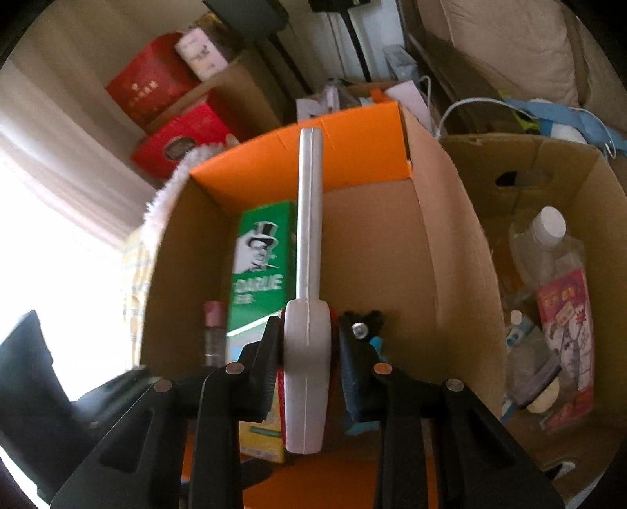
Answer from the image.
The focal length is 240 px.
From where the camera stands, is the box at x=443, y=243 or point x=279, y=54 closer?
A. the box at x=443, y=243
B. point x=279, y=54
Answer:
A. the box at x=443, y=243
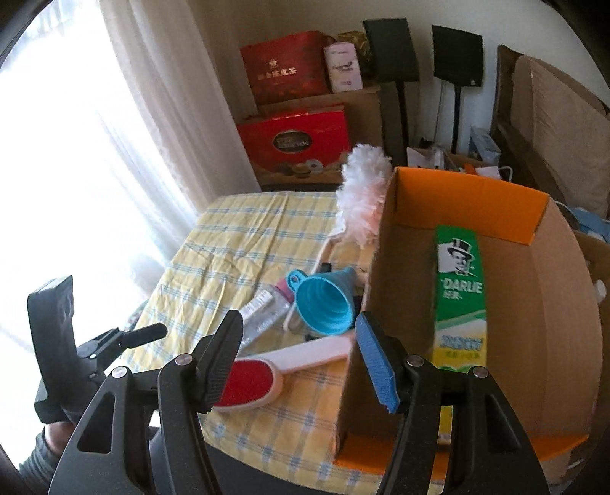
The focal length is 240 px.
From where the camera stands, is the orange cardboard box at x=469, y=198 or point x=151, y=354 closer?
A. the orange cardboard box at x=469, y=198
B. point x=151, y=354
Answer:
A. the orange cardboard box at x=469, y=198
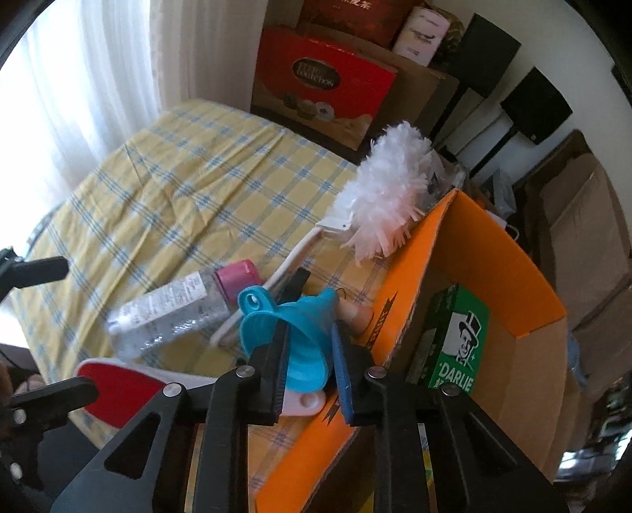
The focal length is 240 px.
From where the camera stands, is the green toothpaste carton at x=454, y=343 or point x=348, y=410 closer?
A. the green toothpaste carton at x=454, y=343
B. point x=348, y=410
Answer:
B. point x=348, y=410
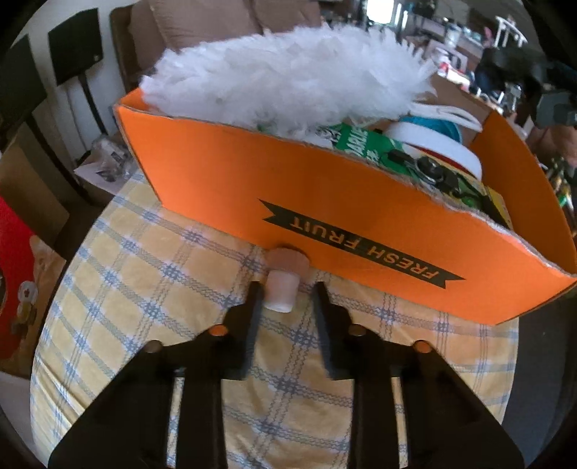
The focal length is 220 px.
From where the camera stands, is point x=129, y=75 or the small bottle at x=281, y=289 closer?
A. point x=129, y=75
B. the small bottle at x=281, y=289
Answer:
B. the small bottle at x=281, y=289
